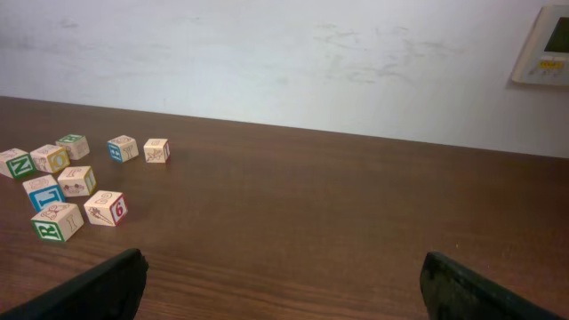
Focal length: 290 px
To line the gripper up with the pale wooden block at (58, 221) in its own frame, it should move 237 millimetres to the left and 114 millimetres down.
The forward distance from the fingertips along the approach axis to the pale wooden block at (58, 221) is 173 millimetres.
